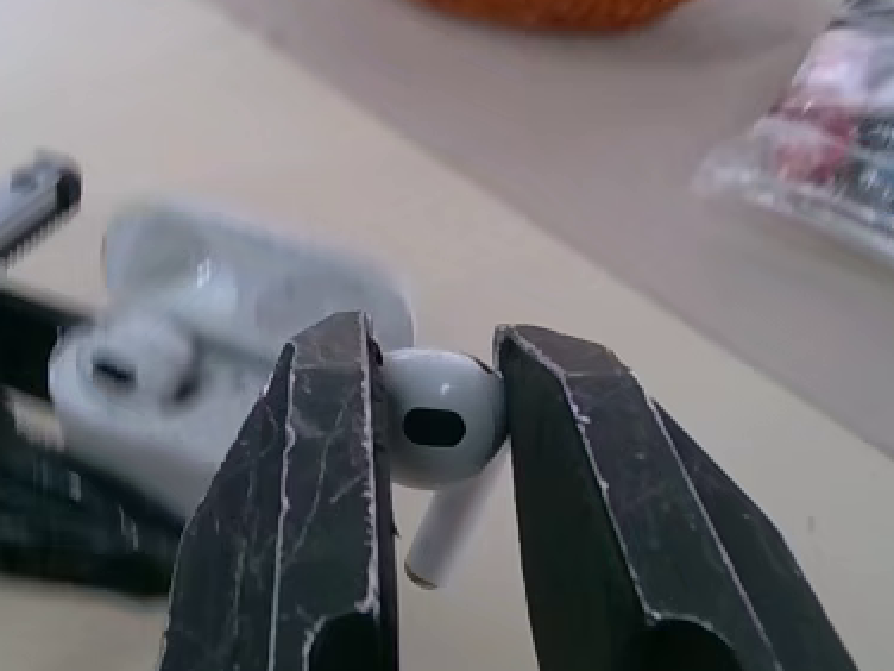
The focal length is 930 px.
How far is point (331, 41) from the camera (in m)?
0.469
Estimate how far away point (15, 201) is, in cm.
18.7
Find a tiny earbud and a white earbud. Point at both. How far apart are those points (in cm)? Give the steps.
Tiny earbud: at (143, 358), depth ≈ 14.6 cm
White earbud: at (445, 393), depth ≈ 9.3 cm
Difference across the image ≈ 4.3 cm
Depth difference = 14.6 − 9.3 = 5.3 cm
Straight-line distance = √(difference across the image² + depth difference²) = √(4.3² + 5.3²) = 6.8 cm
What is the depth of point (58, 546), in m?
0.141
